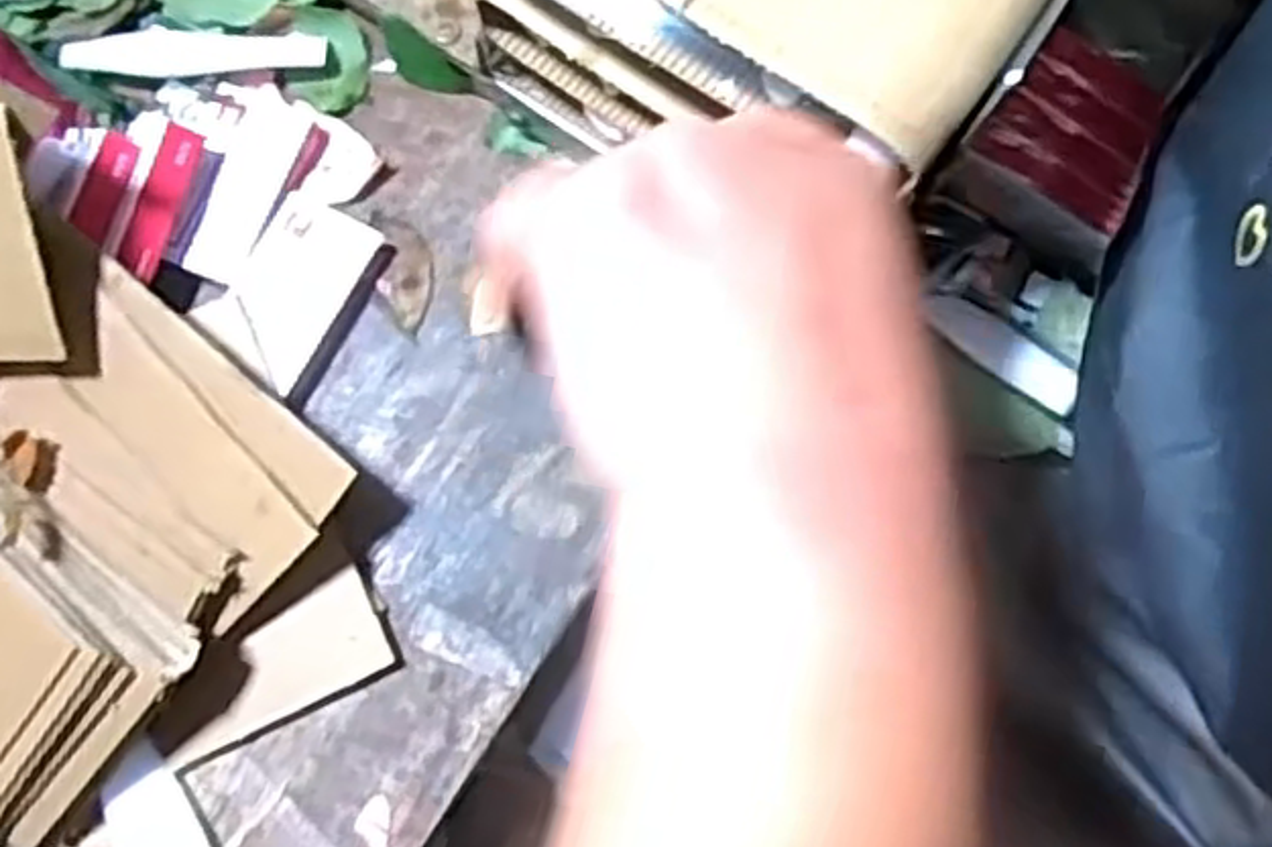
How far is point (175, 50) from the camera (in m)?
0.476
